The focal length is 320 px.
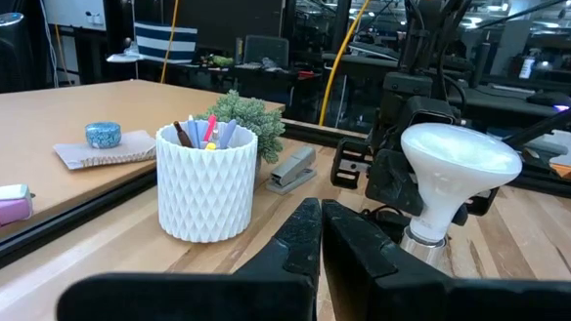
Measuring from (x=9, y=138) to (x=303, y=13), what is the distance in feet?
10.94

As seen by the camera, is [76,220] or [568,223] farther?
[568,223]

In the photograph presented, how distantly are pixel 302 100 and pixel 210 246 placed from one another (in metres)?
2.06

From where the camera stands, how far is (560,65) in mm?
3088

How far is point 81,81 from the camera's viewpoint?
3.77 meters

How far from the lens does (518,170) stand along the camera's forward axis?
0.24m

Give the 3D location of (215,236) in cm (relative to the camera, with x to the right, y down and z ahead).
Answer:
(-8.2, 8.9, 36.9)

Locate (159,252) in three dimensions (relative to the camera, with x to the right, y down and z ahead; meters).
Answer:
(-0.142, 0.103, 0.354)

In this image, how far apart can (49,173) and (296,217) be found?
22.36 inches

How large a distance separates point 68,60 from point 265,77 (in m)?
2.97

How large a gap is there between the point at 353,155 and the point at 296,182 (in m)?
0.19

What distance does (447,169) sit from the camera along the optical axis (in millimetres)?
244

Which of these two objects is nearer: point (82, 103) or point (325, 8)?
point (82, 103)

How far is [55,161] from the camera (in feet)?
1.80

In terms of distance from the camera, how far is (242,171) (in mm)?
361

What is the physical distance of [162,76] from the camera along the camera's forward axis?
2.31 meters

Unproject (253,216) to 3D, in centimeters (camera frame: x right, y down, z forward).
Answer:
(-4.5, 7.8, 44.7)

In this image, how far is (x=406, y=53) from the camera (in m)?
0.46

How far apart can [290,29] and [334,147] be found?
10.232 ft

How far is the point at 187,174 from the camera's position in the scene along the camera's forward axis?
13.16 inches

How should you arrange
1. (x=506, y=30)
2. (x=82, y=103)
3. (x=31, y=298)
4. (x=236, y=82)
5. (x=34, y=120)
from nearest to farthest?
(x=31, y=298) < (x=34, y=120) < (x=82, y=103) < (x=236, y=82) < (x=506, y=30)

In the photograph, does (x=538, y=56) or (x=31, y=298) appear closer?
(x=31, y=298)

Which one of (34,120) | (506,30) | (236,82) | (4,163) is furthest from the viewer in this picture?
(506,30)
